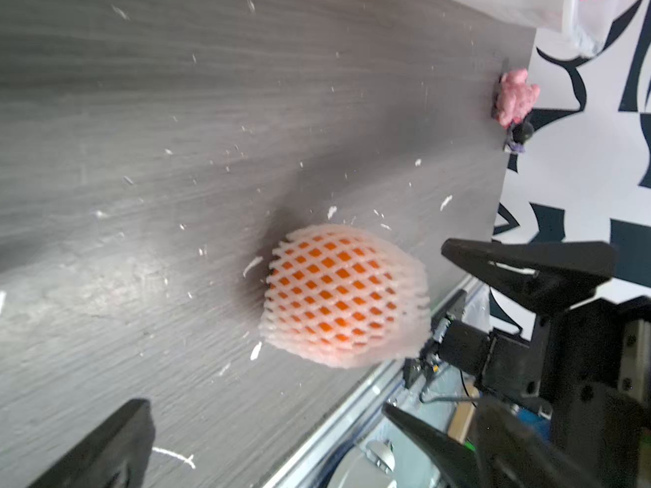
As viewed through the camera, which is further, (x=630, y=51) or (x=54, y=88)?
(x=630, y=51)

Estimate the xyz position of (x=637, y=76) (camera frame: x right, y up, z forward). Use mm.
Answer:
(485, 246, 543)

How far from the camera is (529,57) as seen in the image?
1.812 ft

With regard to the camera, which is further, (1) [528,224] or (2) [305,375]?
(1) [528,224]

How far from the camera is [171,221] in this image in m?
0.148

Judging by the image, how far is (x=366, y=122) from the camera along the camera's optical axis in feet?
0.811

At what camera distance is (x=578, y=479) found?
7.1 centimetres

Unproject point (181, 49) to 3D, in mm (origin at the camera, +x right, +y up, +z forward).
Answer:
(-60, 76, 131)

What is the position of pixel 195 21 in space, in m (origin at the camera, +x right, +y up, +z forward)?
(-0.054, 0.087, 0.132)

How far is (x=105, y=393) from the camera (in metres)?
0.146

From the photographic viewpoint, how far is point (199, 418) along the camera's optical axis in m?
0.196

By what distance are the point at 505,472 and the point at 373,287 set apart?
0.099 m

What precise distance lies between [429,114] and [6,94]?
1.022 ft

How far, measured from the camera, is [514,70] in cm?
50.4

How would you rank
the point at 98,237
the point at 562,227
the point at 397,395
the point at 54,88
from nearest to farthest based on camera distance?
the point at 54,88
the point at 98,237
the point at 397,395
the point at 562,227

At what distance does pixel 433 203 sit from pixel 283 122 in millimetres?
257

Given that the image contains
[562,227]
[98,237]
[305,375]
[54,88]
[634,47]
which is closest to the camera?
[54,88]

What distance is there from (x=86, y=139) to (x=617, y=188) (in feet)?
2.479

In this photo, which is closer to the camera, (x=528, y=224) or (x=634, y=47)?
(x=634, y=47)

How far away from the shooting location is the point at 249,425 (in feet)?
0.772

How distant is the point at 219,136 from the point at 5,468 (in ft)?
0.499

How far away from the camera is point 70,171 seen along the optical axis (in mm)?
113

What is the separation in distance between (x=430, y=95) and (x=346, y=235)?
19.6 cm
